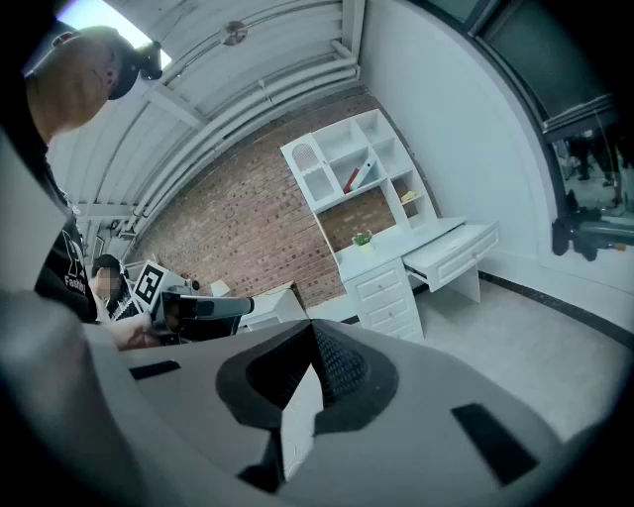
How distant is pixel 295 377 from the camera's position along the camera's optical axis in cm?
8.7

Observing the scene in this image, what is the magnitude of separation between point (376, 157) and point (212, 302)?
56.48 inches

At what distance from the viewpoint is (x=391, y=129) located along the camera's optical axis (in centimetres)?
106.1

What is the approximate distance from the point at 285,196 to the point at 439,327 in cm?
190.7

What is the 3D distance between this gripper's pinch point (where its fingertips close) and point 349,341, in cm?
3.9

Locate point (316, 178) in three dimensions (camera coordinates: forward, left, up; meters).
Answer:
(1.195, -0.023, 0.589)

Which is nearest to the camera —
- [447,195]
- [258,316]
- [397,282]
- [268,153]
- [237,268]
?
[397,282]

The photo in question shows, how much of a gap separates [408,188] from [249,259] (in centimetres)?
191.3

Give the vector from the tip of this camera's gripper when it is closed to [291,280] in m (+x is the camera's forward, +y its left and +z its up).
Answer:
(1.542, 0.242, -0.313)

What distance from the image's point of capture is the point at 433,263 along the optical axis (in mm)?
587

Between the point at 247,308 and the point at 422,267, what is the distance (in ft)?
2.575

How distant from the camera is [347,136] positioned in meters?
1.316

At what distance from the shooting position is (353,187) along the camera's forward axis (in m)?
1.169

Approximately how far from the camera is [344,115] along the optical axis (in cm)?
136.3

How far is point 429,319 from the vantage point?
1064 mm

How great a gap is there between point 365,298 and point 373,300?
0.063 meters

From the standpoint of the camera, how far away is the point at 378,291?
35.08 inches

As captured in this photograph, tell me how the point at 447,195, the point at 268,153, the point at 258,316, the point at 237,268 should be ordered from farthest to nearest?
the point at 237,268 > the point at 268,153 > the point at 447,195 > the point at 258,316

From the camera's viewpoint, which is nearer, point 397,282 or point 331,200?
point 397,282

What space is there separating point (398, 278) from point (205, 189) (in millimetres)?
2311

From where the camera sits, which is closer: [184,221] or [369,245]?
[369,245]

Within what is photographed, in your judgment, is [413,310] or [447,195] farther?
[447,195]

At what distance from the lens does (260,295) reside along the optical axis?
1589 mm

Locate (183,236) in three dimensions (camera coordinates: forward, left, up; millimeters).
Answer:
(1750, 1874, 174)

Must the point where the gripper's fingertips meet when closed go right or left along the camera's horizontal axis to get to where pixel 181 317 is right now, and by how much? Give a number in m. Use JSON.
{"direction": "left", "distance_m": 0.177}

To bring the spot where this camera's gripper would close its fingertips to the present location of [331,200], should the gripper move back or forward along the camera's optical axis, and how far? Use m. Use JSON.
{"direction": "forward", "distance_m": 1.078}

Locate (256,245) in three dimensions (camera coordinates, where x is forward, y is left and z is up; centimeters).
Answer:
(164.2, 66.0, 3.6)
